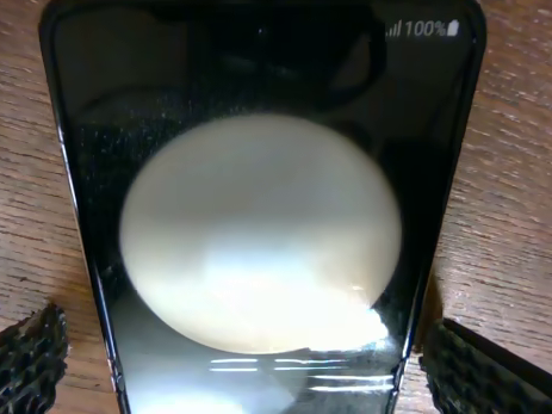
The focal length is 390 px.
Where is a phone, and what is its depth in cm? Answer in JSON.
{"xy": [353, 57], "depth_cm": 6.6}
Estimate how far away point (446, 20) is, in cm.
6.4
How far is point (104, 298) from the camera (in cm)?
8.8
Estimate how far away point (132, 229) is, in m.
0.079
